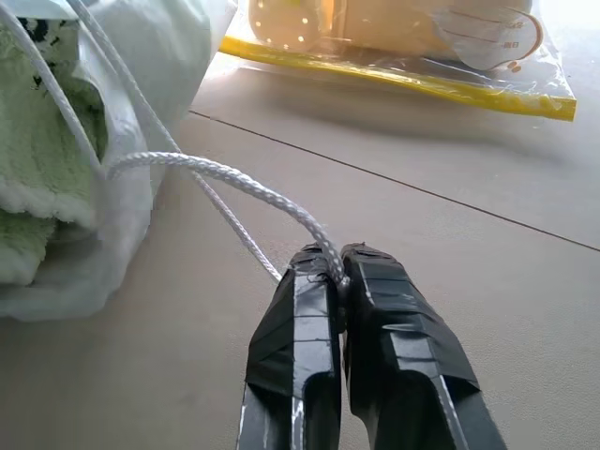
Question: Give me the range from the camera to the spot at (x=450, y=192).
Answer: 18.2 cm

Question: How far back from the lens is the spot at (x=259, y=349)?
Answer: 6.1 cm

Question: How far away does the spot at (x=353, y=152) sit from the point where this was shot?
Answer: 20.2 cm

